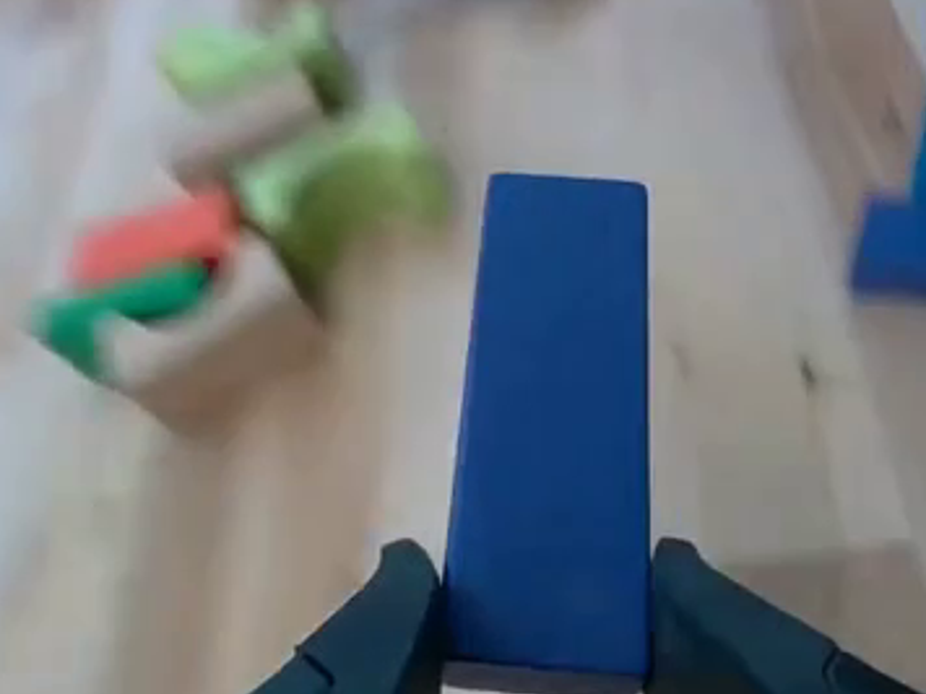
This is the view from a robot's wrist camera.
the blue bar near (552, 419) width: 0.9 inches
